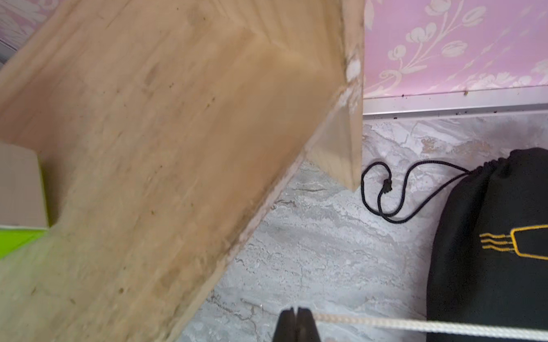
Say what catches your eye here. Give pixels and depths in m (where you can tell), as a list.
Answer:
- white drawstring (501,334)
- black pouch (544,264): 0.193 m

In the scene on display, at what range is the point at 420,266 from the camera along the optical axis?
0.906ft

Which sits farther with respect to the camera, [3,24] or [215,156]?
[3,24]

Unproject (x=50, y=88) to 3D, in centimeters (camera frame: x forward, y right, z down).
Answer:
(17.2, -13.0, -4.6)

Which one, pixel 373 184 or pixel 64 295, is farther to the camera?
pixel 373 184

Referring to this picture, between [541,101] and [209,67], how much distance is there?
14.50 inches

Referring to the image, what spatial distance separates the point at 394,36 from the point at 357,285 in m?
0.239

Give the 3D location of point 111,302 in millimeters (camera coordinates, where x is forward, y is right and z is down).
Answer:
(123, -67, 52)

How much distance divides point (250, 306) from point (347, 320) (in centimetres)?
10.8

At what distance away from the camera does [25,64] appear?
0.185 meters

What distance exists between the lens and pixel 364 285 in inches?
11.29

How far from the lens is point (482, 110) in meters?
0.303

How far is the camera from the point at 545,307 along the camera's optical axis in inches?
7.33

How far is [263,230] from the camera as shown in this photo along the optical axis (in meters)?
0.337

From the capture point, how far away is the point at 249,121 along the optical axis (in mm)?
126

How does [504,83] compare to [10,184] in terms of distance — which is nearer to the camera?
[10,184]

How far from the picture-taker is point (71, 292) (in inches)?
5.09

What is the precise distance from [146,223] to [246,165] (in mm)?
51
